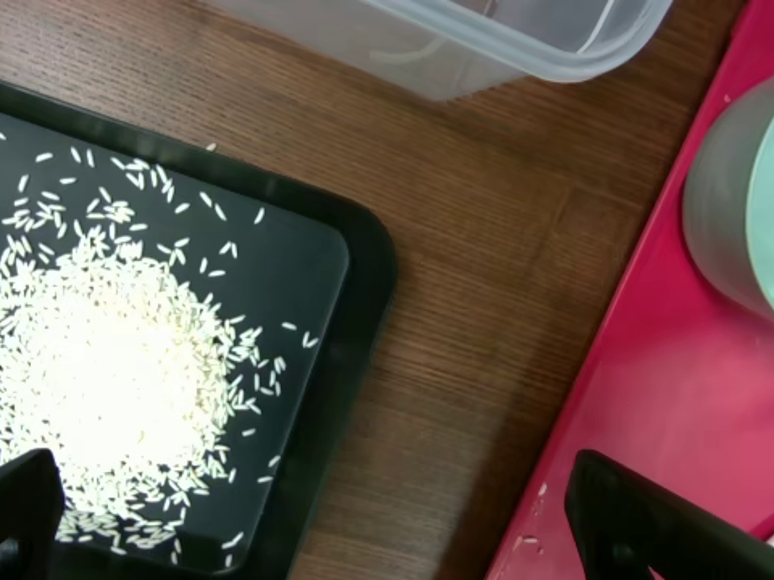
- TCP to the red serving tray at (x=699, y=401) along tool axis: 0.126 metres
- the red serving tray lateral side vs the fingertips: right
